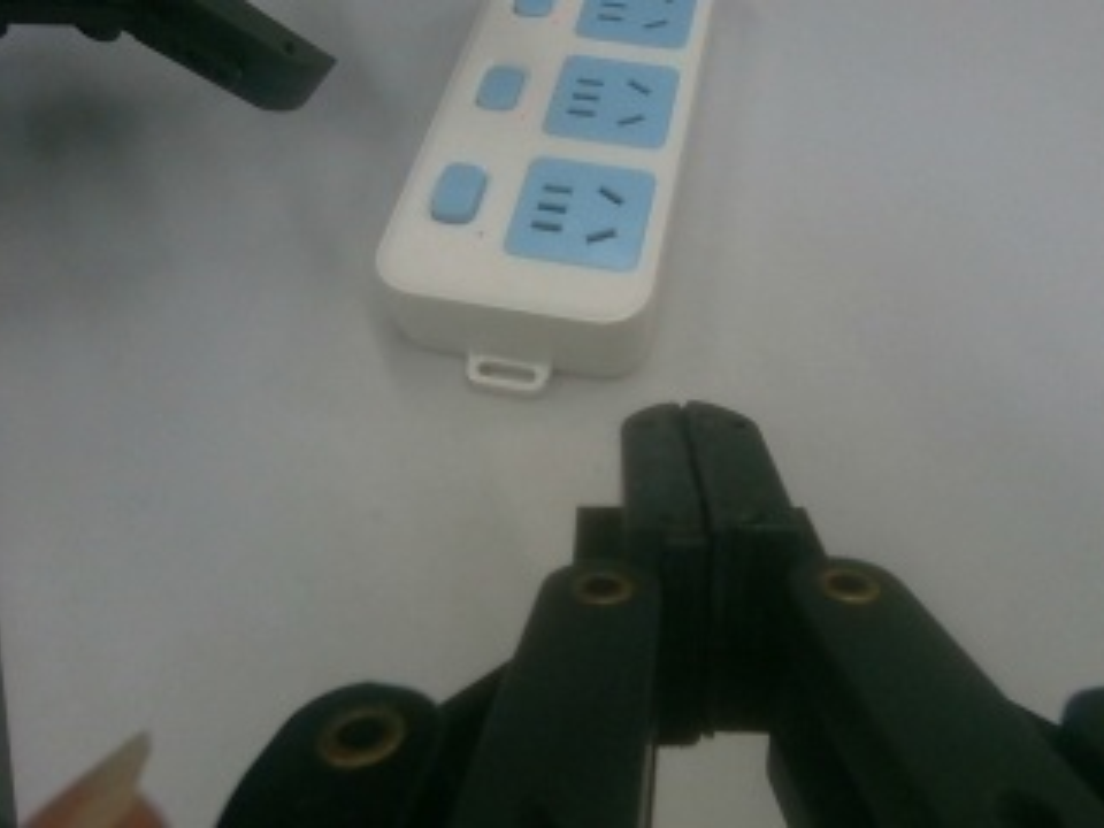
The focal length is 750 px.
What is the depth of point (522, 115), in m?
0.209
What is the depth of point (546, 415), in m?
0.199
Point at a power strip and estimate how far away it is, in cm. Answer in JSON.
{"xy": [529, 225], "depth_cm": 19.1}
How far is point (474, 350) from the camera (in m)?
0.199
